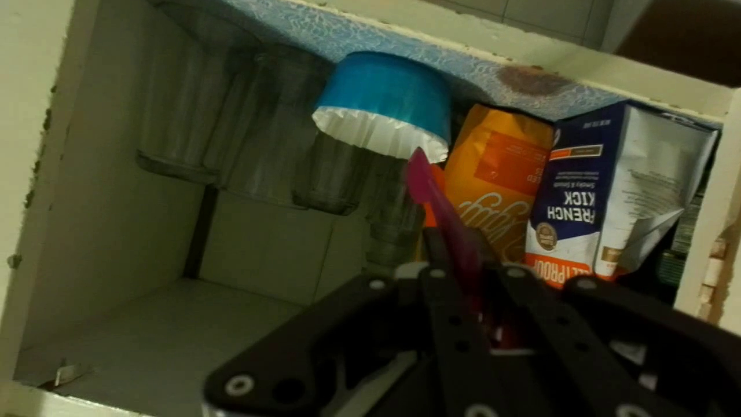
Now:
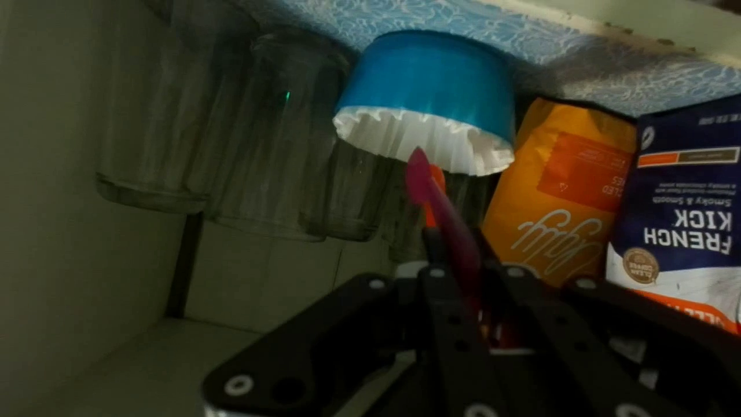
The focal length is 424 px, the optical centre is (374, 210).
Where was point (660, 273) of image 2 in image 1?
[557, 241]
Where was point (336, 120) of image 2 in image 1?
[313, 116]
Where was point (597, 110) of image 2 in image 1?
[522, 115]
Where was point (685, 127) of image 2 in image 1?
[576, 129]
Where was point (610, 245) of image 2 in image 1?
[529, 221]
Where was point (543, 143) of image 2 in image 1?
[479, 139]
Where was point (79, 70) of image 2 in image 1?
[129, 74]
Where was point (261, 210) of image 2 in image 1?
[259, 183]
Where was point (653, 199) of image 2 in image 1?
[554, 184]
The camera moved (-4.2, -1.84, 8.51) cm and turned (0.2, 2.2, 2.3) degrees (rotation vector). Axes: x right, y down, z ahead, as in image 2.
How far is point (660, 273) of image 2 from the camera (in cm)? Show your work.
Same point in image 1: (557, 241)
Lens distortion: small
Without the rotation = (557, 241) rotated by (-0.2, -2.2, -2.3) degrees = (539, 235)
Disparity in x = 539 - 660 = -121 px
Pixels from centre = 539 - 374 = 165 px
Depth = (focal length * move right - pixels from centre * move ahead) / disparity = (424 * (-4.2) - 165 * 8.51) / (-121) = (-1780.8 - 1404.15) / (-121) = -3184.95 / (-121) = 26.3 cm
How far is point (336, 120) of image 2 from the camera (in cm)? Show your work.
Same point in image 1: (313, 116)
Lens distortion: small
Without the rotation = (313, 116) rotated by (-0.2, -2.2, -2.3) degrees = (293, 120)
Disparity in x = 293 - 336 = -43 px
Pixels from centre = 293 - 374 = -81 px
Depth = (focal length * move right - pixels from centre * move ahead) / disparity = (424 * (-4.2) - (-81) * 8.51) / (-43) = (-1780.8 - (-689.31)) / (-43) = -1091.49 / (-43) = 25.4 cm
